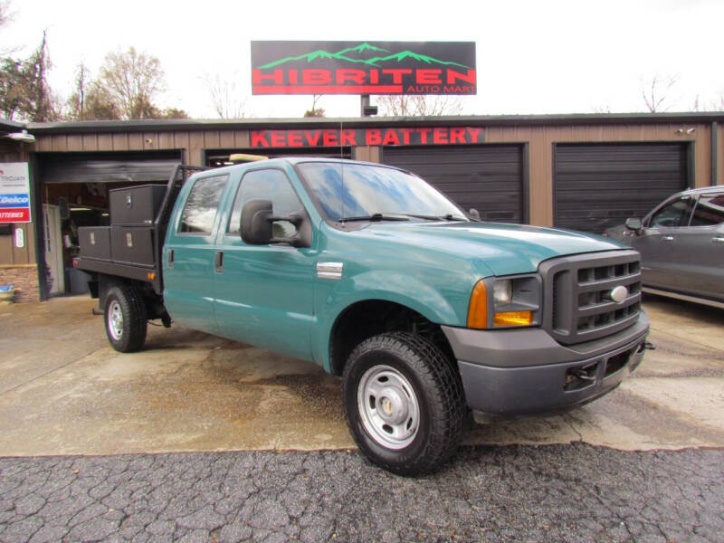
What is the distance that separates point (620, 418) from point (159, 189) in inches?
181

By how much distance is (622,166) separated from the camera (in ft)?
32.7

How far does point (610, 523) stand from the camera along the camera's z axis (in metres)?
2.03

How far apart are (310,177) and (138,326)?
120 inches

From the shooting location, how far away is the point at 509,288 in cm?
214

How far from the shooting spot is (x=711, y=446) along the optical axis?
273cm

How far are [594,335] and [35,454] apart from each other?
3.39 metres

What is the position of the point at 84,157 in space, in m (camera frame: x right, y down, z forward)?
(-6.15, -2.52, 9.72)

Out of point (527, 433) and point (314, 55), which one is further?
point (314, 55)

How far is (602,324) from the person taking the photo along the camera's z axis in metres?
2.40

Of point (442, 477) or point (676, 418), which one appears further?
point (676, 418)

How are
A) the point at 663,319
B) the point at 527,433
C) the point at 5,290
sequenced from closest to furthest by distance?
the point at 527,433 → the point at 663,319 → the point at 5,290

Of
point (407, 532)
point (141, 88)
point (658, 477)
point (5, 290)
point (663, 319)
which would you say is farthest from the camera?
point (141, 88)

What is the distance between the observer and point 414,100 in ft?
63.7

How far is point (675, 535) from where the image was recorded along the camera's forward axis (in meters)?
1.95

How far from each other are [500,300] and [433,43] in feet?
35.7

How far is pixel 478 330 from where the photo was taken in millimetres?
2104

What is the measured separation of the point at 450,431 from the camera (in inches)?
87.1

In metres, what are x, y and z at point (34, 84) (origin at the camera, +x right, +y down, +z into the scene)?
(-15.74, -8.99, 21.08)

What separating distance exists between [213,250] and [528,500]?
9.24 ft

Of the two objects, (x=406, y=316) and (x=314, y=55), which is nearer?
(x=406, y=316)

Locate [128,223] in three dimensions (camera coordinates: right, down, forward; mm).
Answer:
(-2571, -522, 4816)

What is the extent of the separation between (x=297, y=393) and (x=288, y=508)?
157 cm
